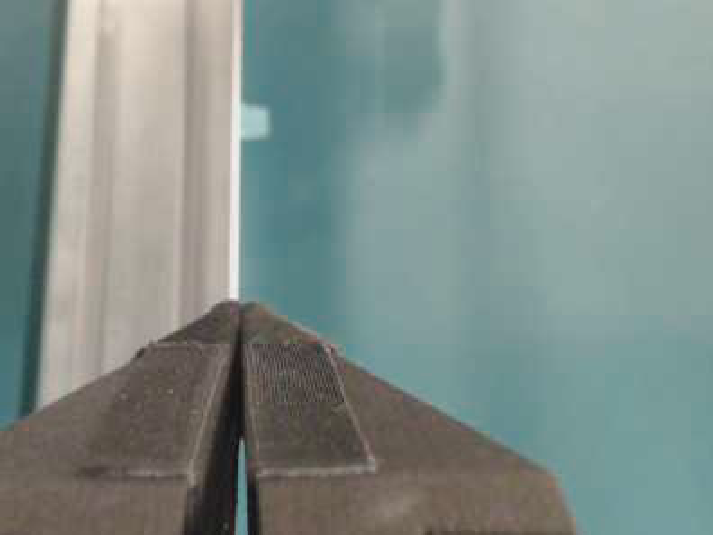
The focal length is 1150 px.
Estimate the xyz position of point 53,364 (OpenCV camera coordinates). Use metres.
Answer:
(-0.096, 0.031, 0.356)

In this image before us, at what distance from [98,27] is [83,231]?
0.255 ft

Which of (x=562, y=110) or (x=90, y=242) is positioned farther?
(x=562, y=110)

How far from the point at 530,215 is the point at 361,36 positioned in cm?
9.2

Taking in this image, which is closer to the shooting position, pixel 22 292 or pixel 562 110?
pixel 22 292

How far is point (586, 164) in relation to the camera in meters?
0.418

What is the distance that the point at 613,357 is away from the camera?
390mm

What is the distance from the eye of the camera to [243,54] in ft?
1.375

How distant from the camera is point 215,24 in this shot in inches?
16.28

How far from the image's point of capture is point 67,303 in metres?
0.365

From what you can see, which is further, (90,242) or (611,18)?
(611,18)

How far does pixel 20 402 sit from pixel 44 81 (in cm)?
11.9

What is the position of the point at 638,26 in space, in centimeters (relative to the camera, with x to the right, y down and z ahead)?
(10.7, -9.2, 44.5)

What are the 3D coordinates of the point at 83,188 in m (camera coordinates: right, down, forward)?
(-0.092, -0.027, 0.381)

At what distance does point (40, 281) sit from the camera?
0.373 m

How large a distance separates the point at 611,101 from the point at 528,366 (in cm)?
11.0

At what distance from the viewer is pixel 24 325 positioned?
14.43 inches

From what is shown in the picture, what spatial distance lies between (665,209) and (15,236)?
22.6cm

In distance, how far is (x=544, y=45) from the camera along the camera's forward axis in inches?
17.19

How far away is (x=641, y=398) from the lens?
1.264 feet
